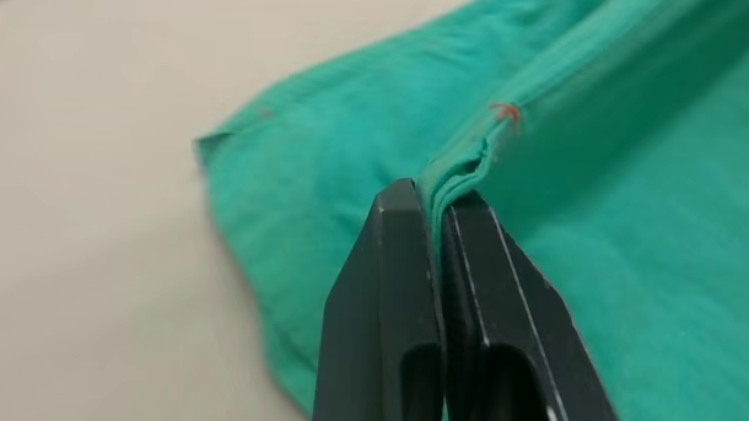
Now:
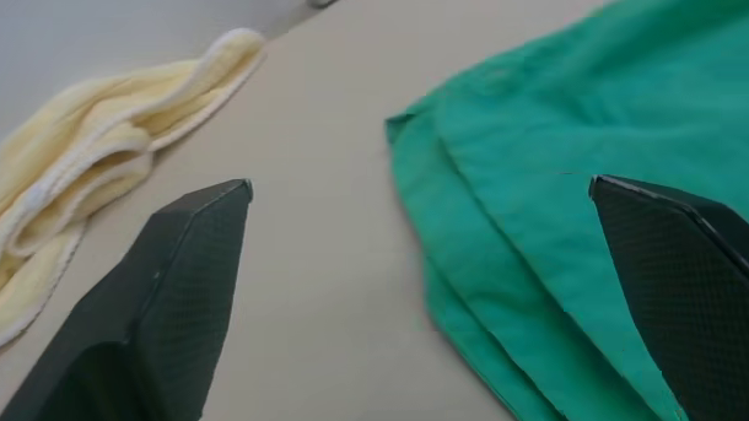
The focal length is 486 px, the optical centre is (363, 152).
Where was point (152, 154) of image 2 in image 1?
out of view
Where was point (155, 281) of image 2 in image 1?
on the gripper
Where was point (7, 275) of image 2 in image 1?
out of view
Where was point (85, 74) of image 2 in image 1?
out of view
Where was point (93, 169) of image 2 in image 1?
out of view
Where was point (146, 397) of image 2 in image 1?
on the gripper
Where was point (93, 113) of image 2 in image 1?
out of view
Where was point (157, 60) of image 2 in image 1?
out of view
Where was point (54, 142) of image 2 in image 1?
out of view
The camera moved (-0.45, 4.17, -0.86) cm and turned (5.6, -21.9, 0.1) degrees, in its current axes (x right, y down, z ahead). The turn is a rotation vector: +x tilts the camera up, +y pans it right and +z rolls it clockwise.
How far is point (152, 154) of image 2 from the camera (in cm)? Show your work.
In image 1: out of view, so can't triangulate
Depth ≈ 42.5 cm
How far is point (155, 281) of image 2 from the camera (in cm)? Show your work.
In image 1: it moves with the camera, so can't triangulate
Depth ≈ 6.2 cm
